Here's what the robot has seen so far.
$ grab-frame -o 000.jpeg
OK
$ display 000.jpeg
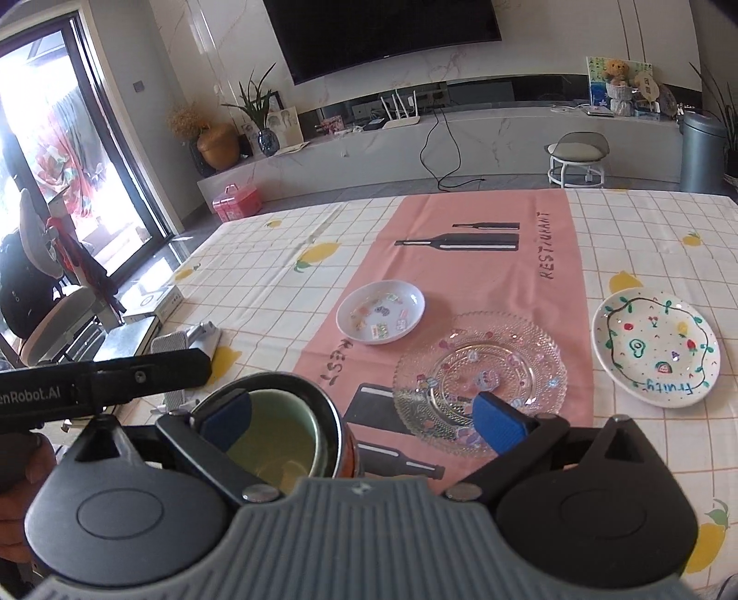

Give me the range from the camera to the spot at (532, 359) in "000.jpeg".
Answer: Approx. 0.275 metres.
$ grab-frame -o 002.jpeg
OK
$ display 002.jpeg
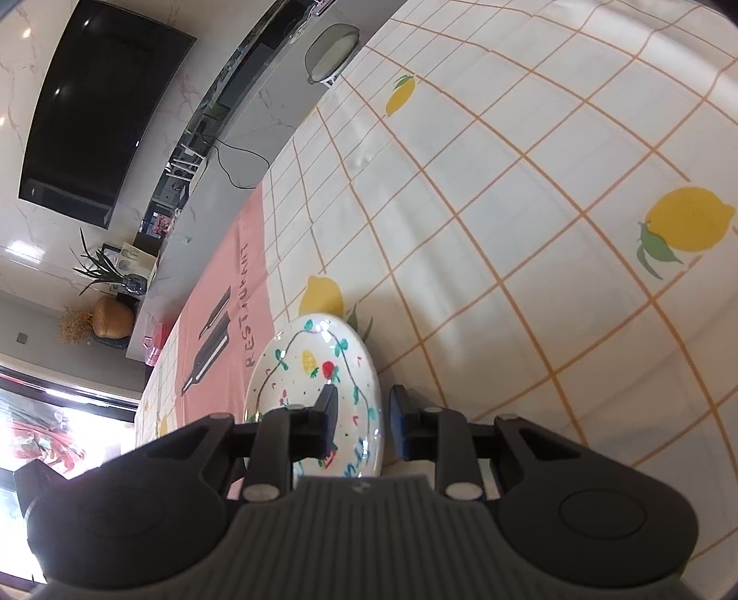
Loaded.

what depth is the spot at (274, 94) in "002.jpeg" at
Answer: Approx. 1.250 metres.
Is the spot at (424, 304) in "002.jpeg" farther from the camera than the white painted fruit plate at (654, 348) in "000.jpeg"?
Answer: No.
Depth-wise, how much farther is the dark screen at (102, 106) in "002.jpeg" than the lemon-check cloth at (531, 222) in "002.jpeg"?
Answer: Approx. 0.937 metres.
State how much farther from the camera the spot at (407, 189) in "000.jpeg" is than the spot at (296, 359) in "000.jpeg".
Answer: Approx. 1.320 metres.
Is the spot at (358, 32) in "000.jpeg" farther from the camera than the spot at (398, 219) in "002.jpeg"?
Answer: Yes.
